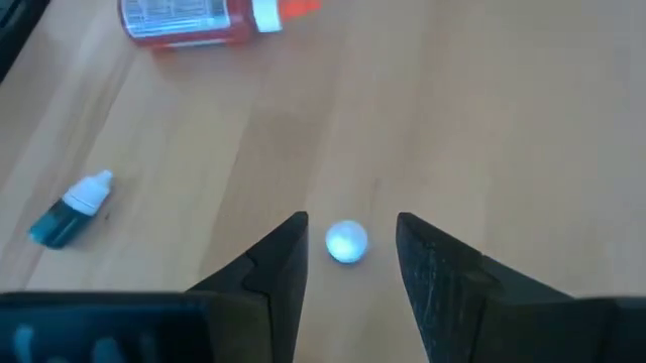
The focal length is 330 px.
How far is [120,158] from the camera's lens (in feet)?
0.661

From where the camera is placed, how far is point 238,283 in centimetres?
6.5

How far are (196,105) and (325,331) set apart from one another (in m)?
0.155

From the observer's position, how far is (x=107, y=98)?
0.219m

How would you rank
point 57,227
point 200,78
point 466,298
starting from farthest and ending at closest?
1. point 200,78
2. point 57,227
3. point 466,298

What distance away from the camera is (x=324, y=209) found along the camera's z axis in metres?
0.179

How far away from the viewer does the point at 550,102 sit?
0.612 ft

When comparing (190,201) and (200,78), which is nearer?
(190,201)

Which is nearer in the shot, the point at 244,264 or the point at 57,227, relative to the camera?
the point at 244,264

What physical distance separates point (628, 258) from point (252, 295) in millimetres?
187

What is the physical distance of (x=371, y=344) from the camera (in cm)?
15.5

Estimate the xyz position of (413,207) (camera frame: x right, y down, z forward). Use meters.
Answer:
(0.049, 0.013, 0.174)

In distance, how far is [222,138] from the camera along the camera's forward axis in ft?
0.654

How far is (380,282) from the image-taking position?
163 mm

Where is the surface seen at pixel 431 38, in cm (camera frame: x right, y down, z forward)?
(7.0, -9.1, 20.9)

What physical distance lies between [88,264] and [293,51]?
17.6cm

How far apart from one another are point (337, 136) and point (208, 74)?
98 mm

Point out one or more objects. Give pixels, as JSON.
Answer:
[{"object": "white cap", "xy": [346, 242]}]
